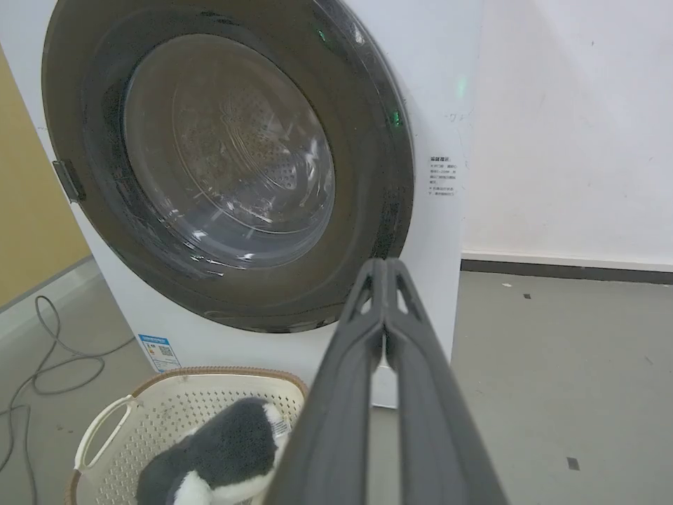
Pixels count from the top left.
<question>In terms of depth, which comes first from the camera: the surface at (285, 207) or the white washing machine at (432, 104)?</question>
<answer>white washing machine at (432, 104)</answer>
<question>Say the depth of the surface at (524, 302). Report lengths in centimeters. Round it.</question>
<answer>87</answer>
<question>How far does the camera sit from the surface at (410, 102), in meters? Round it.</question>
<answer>0.35</answer>
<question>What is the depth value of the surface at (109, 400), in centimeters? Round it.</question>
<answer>77</answer>
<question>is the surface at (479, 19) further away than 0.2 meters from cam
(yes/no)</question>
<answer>yes</answer>
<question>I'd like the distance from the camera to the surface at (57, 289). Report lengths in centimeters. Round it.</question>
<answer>113</answer>
